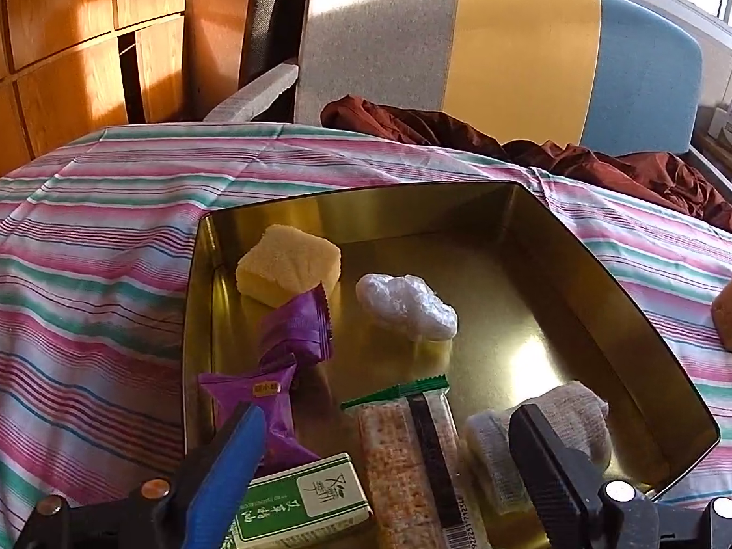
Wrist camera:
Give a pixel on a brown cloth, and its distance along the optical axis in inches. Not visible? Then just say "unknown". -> (584, 164), 19.6 inches
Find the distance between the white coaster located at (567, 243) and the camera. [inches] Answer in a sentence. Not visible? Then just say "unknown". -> unknown
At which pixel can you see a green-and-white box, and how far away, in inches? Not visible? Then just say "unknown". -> (304, 503), 6.2 inches
